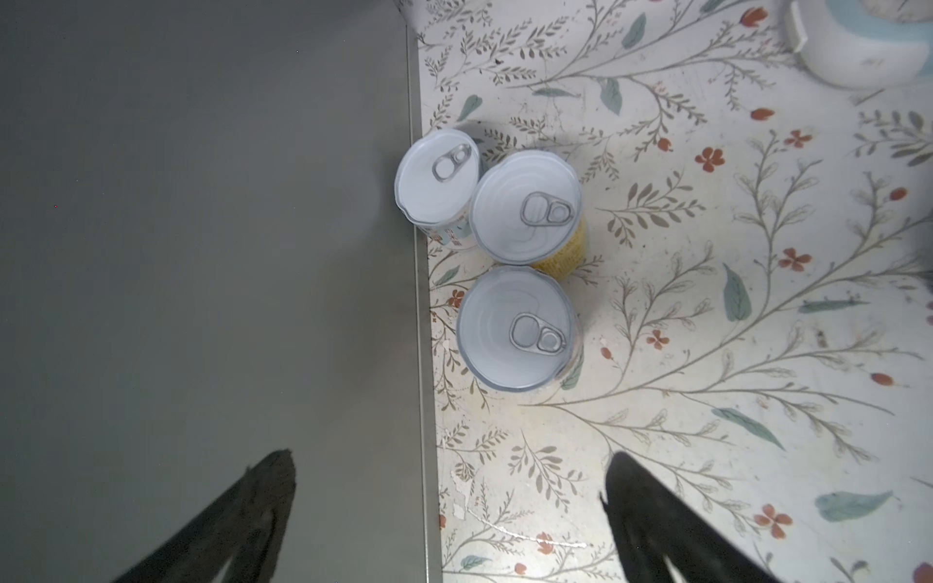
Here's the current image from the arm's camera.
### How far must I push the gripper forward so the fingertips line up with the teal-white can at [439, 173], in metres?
0.202 m.

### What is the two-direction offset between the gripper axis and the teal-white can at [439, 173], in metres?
Left 0.005 m / up 0.045 m.

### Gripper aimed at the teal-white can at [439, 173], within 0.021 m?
No.

